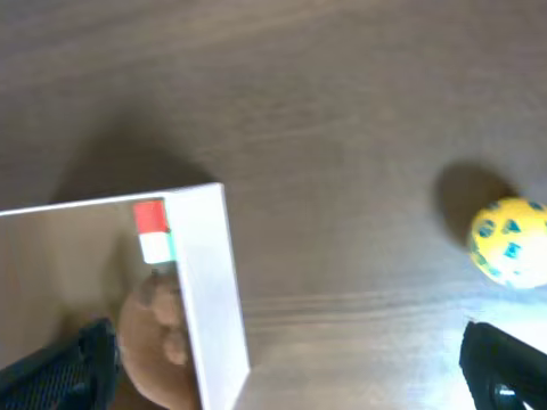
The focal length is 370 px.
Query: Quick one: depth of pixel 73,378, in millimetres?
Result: 78 millimetres.
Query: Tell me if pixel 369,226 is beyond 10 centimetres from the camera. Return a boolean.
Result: True
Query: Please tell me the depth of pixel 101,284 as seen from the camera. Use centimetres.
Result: 38.0 centimetres.
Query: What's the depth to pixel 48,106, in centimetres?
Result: 36.9 centimetres.
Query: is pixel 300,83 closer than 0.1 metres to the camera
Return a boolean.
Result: False
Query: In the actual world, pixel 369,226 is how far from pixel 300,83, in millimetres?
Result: 139 millimetres.
